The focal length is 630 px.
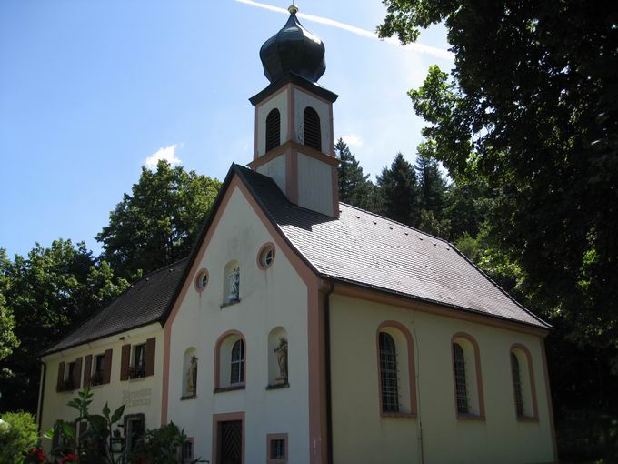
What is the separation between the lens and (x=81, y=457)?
10.1 metres

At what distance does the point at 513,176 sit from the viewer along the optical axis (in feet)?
42.1

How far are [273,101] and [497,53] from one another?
11.4 m

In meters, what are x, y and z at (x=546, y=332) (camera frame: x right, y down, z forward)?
(8.69, 3.67, 22.97)

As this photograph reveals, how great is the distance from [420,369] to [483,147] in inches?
265

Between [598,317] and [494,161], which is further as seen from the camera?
[494,161]

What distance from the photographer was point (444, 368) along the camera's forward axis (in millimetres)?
17938

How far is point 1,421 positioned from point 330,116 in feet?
48.2

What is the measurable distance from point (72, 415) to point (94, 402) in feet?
5.30

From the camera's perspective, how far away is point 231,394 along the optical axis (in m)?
17.0

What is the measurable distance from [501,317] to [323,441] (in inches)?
346

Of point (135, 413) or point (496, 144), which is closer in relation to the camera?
point (496, 144)

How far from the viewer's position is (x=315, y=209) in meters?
20.5

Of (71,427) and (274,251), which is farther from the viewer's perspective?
(274,251)

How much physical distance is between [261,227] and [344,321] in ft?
12.7

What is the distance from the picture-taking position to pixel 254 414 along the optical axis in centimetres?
1605

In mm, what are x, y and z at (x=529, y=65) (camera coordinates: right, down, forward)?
(4198, -3159, 11961)

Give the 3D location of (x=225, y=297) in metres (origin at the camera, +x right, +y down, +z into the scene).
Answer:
(-2.45, 1.92, 18.52)

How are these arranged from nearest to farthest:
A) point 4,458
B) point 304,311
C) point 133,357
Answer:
point 4,458 < point 304,311 < point 133,357

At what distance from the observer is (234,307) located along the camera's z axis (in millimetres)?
17812

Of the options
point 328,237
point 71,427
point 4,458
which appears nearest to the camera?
point 4,458

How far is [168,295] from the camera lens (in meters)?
23.4

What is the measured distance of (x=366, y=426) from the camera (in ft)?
49.6
